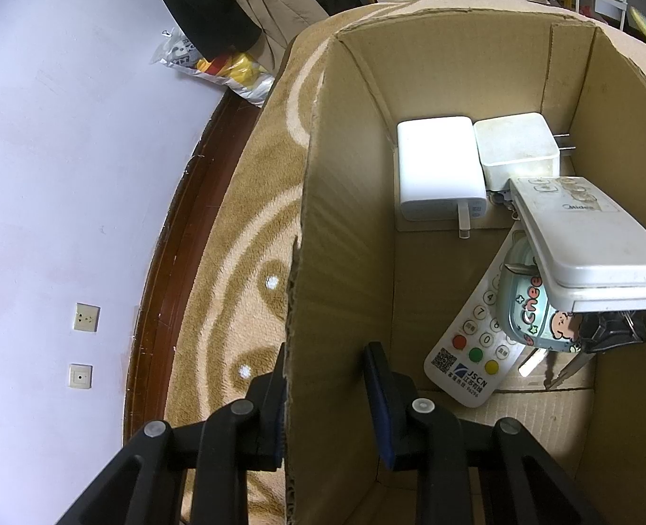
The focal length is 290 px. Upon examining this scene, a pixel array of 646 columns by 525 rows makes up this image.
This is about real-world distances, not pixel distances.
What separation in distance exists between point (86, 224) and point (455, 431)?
3.196 feet

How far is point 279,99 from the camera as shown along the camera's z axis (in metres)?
0.308

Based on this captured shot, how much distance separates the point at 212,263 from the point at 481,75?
0.269 m

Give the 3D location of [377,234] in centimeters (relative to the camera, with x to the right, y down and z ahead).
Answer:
(2.8, -1.5, 14.7)

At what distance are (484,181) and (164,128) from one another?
101.8 centimetres

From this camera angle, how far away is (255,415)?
0.234 feet

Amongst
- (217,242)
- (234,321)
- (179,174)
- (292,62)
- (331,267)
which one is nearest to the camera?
(331,267)

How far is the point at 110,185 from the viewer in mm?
709

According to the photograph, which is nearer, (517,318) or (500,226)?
(517,318)

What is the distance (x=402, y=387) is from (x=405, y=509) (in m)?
0.102

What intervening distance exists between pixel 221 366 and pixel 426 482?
221 millimetres

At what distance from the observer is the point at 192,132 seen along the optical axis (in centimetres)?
92.6

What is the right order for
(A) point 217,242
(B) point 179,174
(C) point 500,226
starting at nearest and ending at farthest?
(C) point 500,226 < (A) point 217,242 < (B) point 179,174

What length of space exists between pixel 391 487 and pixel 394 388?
0.115 metres

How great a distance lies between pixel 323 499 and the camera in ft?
0.272

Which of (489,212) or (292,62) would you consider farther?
(292,62)

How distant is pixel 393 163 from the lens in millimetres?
186

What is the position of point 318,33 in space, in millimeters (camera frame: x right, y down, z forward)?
(-9, -331, 326)

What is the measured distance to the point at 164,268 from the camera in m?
0.933

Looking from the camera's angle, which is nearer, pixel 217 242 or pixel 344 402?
pixel 344 402

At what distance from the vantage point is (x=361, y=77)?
13.5 centimetres

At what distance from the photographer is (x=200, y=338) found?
253mm

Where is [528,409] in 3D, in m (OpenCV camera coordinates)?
(0.118, 0.083, 0.121)
